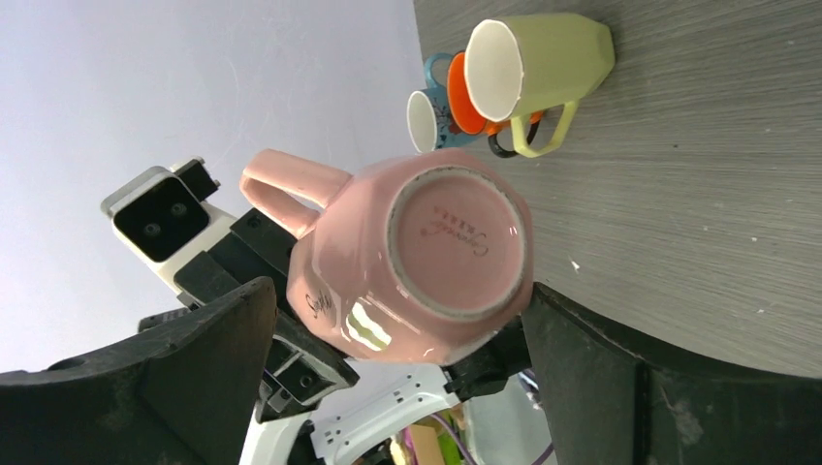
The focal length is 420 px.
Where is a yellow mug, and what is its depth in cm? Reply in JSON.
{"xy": [538, 55], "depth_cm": 32.1}
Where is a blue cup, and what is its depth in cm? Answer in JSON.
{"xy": [435, 131], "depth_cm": 50.1}
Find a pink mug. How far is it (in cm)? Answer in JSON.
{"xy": [412, 268], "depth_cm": 11.6}
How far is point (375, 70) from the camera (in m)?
0.75
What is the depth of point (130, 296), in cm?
68.8
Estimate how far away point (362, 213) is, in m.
0.12
